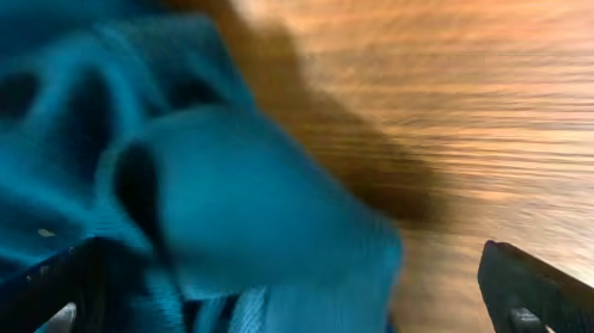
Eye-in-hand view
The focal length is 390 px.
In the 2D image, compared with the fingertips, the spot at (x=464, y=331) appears lower.
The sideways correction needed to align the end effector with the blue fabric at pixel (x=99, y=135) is 57 millimeters to the left.
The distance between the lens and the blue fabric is 109 millimeters.
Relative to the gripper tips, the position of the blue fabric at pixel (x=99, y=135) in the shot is higher.
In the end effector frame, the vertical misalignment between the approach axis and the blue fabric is 21 millimeters up.
